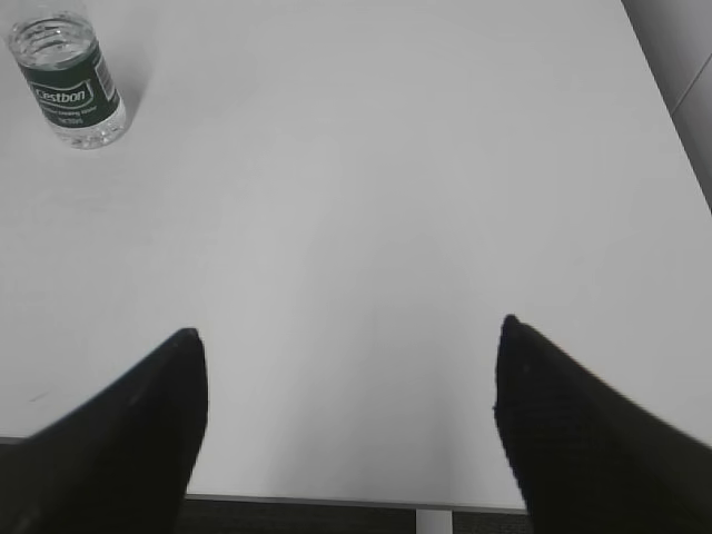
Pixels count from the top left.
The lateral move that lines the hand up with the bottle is 19.6 cm left.
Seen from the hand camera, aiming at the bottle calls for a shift up.
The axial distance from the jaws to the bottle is 29.7 cm.
